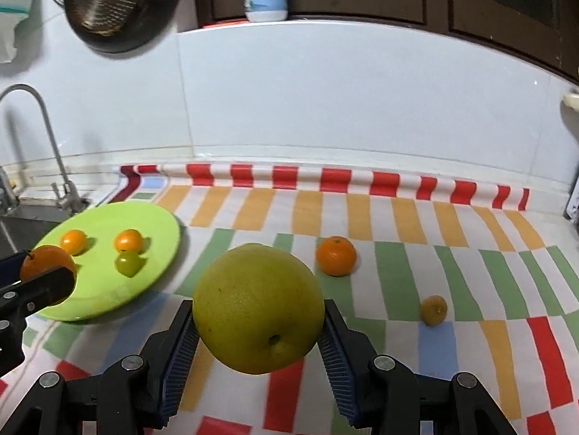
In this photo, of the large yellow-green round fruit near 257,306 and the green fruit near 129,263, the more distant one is the green fruit.
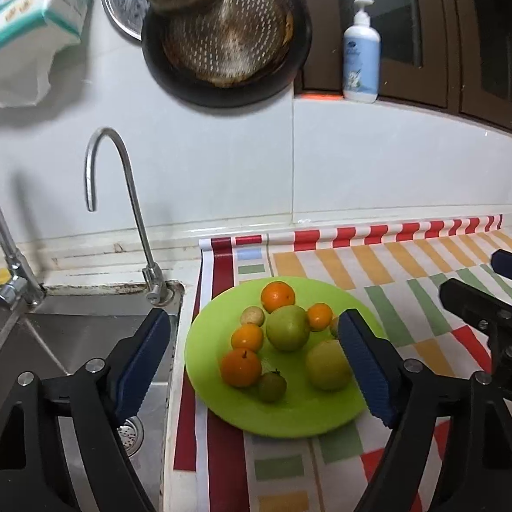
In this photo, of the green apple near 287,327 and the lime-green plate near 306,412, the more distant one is the green apple.
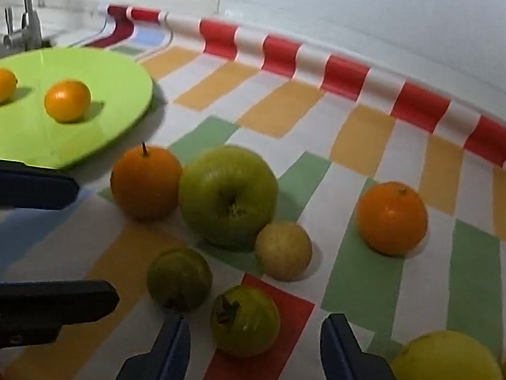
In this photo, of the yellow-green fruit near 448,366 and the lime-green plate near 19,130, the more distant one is the lime-green plate.
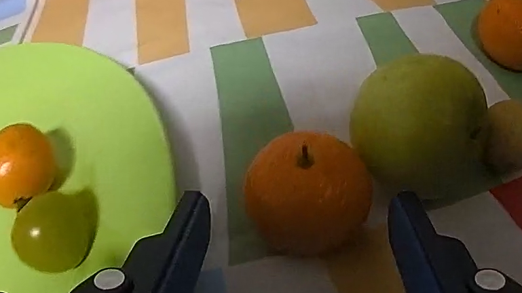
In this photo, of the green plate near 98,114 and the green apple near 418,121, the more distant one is the green plate.
